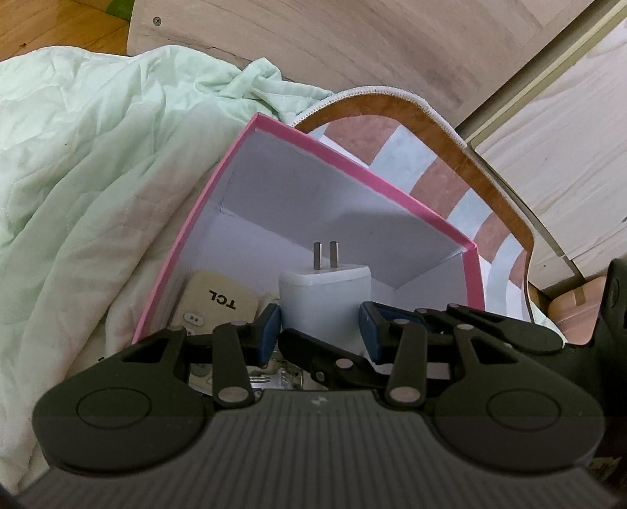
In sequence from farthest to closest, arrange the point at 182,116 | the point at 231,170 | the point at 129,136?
1. the point at 182,116
2. the point at 129,136
3. the point at 231,170

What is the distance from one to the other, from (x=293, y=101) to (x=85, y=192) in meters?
0.23

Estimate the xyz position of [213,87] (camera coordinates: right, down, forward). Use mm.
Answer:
(-124, -188, 302)

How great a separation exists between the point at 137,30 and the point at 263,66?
0.20 meters

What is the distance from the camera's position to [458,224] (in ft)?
1.26

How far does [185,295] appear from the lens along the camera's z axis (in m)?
0.19

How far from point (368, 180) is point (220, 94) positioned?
222mm

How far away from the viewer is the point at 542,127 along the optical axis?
0.25 m

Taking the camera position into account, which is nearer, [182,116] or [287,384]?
[287,384]

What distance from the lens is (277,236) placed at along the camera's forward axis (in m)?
0.26

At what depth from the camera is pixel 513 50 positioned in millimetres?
213

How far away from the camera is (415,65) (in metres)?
0.27

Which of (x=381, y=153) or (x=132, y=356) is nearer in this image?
(x=132, y=356)

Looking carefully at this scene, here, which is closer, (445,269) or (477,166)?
(445,269)

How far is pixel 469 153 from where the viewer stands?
0.32m

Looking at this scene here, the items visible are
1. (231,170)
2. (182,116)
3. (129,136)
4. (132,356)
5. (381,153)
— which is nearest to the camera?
(132,356)

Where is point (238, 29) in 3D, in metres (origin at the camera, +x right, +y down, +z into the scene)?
(-0.091, -0.249, 0.264)

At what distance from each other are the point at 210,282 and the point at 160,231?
5.8cm

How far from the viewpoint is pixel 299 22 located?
25.2 centimetres

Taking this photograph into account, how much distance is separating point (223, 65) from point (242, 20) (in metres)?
0.06

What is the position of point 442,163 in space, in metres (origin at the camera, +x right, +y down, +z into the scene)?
(0.161, -0.102, 0.341)

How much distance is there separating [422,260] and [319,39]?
10.18 inches

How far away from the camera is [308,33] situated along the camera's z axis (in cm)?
26.2
